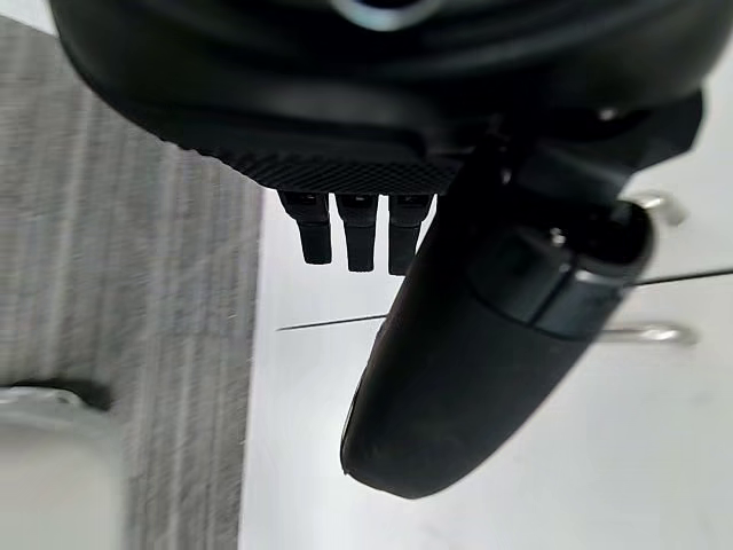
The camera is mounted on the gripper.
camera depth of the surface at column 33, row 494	43 cm
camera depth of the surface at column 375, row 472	7 cm
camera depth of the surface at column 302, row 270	50 cm
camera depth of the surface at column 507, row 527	21 cm
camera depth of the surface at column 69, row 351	47 cm
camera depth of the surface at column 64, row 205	49 cm
